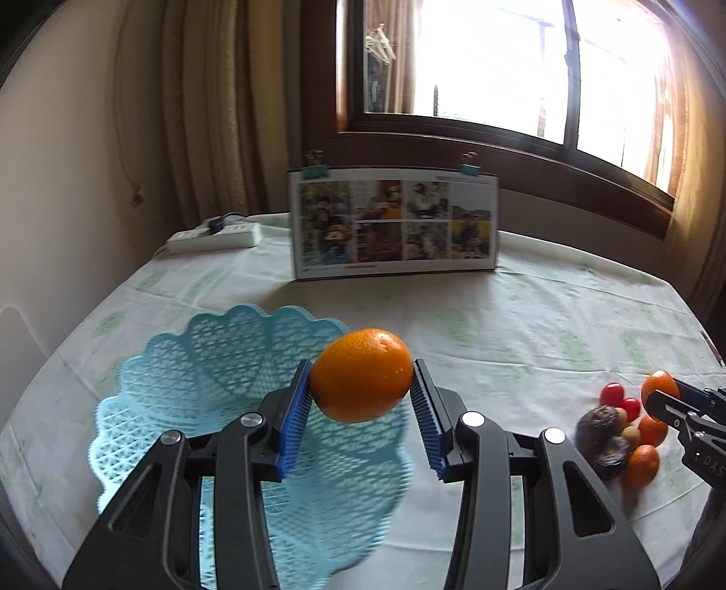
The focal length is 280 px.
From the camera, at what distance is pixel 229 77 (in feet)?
1.565

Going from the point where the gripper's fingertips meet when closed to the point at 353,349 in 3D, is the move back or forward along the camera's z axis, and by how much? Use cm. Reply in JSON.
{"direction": "back", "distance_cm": 2.7}

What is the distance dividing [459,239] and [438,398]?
32.5 centimetres

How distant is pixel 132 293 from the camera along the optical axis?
337 mm

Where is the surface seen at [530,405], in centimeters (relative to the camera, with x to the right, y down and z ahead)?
(15.1, 9.5, 20.2)

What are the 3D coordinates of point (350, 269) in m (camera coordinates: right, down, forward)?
(-0.013, -0.037, 0.366)

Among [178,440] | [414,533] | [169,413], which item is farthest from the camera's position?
[169,413]

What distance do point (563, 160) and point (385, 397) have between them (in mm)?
953

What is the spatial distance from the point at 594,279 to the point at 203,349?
0.591m

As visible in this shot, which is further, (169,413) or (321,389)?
(169,413)

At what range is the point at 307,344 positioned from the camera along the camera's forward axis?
218 mm

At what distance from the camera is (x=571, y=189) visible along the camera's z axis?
23.30 inches

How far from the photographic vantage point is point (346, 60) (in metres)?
0.613

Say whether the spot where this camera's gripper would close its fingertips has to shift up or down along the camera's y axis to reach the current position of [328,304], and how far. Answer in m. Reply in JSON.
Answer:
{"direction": "up", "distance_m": 0.027}

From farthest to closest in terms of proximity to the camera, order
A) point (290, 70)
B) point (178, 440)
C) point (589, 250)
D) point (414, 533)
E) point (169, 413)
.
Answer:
1. point (589, 250)
2. point (290, 70)
3. point (169, 413)
4. point (414, 533)
5. point (178, 440)

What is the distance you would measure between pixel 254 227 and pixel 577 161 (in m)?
0.950

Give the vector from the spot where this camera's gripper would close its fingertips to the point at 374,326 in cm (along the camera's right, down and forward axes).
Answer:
(1.4, -0.6, 16.2)

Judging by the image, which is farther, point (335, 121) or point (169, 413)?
point (335, 121)

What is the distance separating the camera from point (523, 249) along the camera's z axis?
1.432 feet

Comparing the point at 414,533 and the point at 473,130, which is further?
the point at 473,130

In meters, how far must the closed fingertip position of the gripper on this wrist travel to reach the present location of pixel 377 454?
0.060

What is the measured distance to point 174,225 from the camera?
72.4 centimetres

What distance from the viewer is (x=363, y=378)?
0.099m

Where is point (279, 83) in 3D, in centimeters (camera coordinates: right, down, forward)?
(-21.7, -57.4, 56.2)

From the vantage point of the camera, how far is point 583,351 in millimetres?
248

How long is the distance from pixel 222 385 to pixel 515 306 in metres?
0.340

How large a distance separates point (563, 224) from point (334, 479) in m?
0.846
